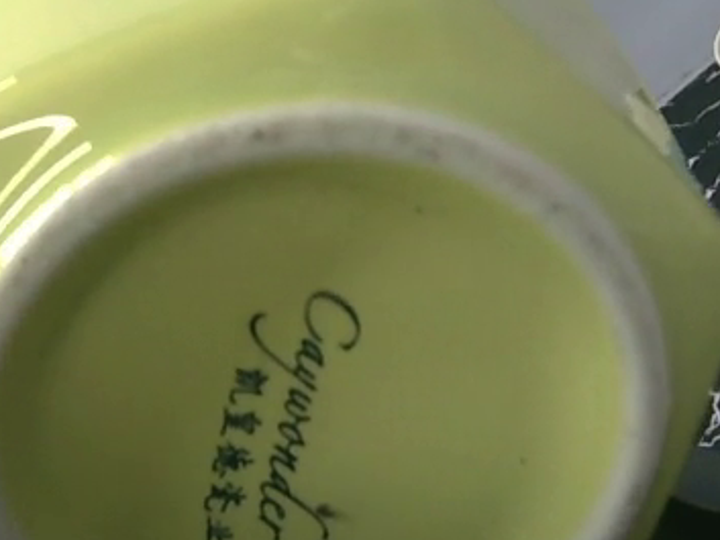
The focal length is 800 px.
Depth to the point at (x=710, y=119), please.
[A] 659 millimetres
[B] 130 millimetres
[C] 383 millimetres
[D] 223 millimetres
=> A
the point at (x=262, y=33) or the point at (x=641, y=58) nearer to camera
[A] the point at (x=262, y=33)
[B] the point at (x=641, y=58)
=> A
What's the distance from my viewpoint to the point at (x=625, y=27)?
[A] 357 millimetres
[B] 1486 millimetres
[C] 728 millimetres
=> C
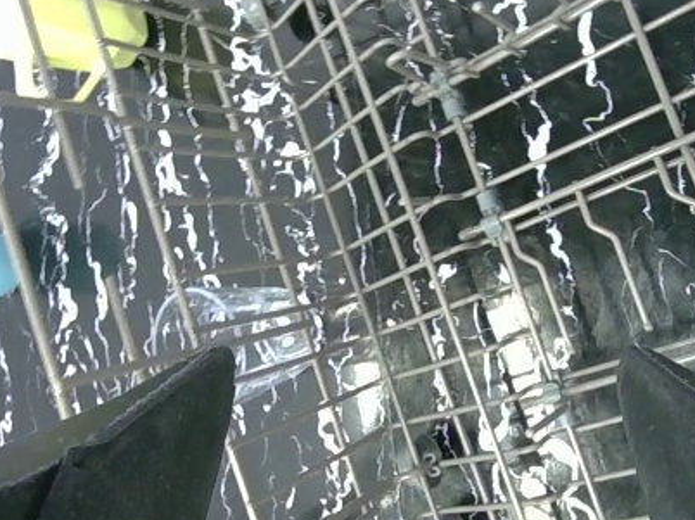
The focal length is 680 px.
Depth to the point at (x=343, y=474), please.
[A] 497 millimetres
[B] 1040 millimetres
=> A
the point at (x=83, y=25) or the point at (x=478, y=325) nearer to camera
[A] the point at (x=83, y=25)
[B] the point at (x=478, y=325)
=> B
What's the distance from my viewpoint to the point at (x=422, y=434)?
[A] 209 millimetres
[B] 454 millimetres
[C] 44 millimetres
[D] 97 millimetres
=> B
